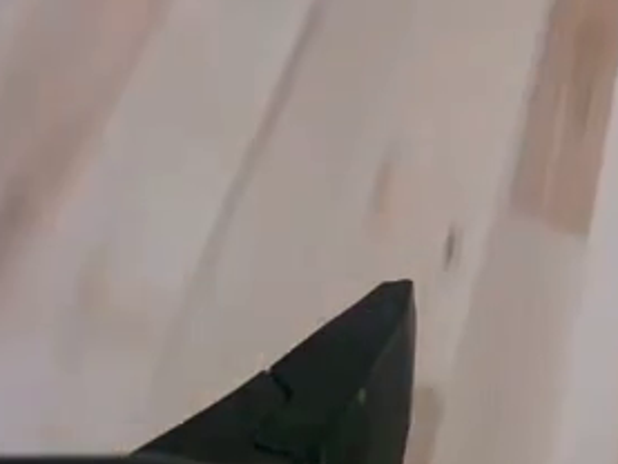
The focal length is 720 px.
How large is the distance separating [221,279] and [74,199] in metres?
0.048

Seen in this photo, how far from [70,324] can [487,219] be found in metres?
0.141

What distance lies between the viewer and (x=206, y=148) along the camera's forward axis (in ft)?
0.807

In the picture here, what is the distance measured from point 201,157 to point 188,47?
1.53 inches

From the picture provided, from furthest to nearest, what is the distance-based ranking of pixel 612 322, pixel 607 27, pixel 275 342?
pixel 607 27, pixel 612 322, pixel 275 342

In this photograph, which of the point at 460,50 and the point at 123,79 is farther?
the point at 460,50

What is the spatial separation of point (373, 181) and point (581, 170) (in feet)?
0.302

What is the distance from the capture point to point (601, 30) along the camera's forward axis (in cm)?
30.6

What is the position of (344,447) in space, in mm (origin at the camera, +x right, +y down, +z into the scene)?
(4, 20, 69)

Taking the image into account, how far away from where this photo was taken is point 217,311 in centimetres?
23.4

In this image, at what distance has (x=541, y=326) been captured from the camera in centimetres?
26.0

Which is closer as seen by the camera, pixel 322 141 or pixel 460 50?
pixel 322 141

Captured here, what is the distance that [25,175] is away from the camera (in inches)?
9.07

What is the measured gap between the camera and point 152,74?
24.8cm

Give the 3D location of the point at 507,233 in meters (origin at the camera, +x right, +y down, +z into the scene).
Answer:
(0.075, 0.001, 0.267)

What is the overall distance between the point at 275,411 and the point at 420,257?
0.191 metres

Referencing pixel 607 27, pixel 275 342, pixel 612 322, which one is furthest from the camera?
pixel 607 27

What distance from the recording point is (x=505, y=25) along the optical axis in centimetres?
29.2

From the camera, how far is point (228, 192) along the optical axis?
0.800 ft

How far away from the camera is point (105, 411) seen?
0.219 meters

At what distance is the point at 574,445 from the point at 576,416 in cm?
1.0

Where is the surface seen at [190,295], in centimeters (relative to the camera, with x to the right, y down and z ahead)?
(-3.4, 1.9, 23.3)

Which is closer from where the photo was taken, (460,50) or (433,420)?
(433,420)
